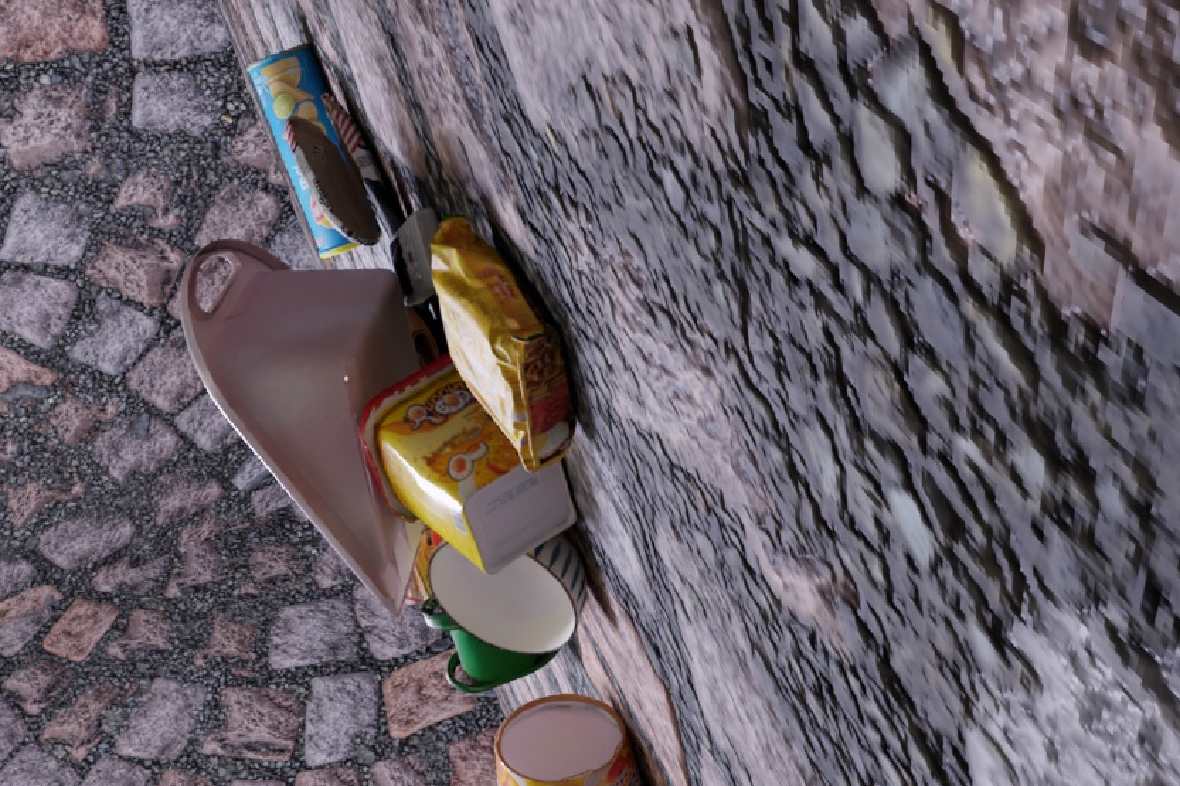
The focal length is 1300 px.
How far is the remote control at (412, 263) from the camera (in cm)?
100.9
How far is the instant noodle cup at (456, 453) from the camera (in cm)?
88.7
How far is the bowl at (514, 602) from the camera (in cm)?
95.3
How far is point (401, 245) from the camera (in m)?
1.102
